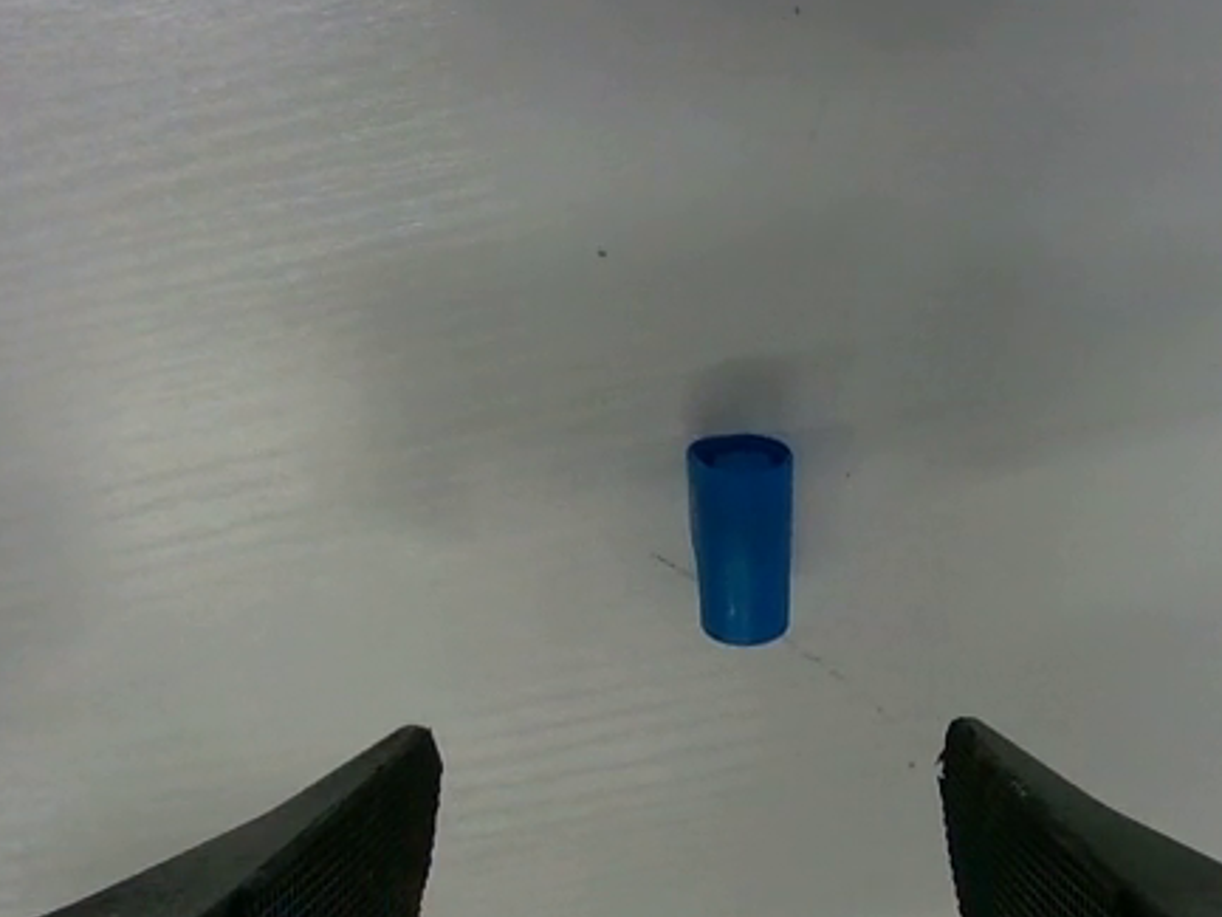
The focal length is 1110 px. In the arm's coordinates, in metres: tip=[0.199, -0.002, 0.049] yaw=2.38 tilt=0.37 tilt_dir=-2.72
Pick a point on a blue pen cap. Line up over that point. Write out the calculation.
Blue pen cap: at (743, 475)
Going straight down, the gripper lands at: (644, 578)
Error right in the picture ≈ 0.014 m
Error up in the picture ≈ 0.024 m
Picture right, in the arm's axes = (cos(yaw), sin(yaw)) = (cos(2.38), sin(2.38)) = (-0.724, 0.690)
Picture up, in the arm's axes = (-sin(yaw), cos(yaw)) = (-0.690, -0.724)
Move = error right · picture right + error up · picture up = 0.014 · (-0.724, 0.690) + 0.024 · (-0.690, -0.724) = (-0.027, -0.008) m
Target = tip + move = (0.199, -0.002) + (-0.027, -0.008) = (0.172, -0.010) m
Distance to move = √((-0.027)² + (-0.008)²) = 0.028 m
Lined up already (within 0.02 m)? 0.028 ≥ 0.02, so no
